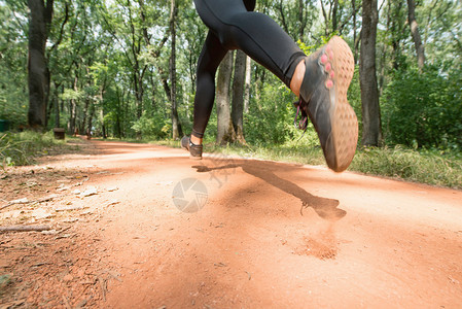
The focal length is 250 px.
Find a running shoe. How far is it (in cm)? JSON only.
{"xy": [330, 102], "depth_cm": 46.9}
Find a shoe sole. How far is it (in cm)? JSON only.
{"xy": [343, 106], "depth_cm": 47.6}
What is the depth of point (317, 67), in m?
0.481
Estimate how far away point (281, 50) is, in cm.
50.7
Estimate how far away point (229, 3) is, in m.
0.589
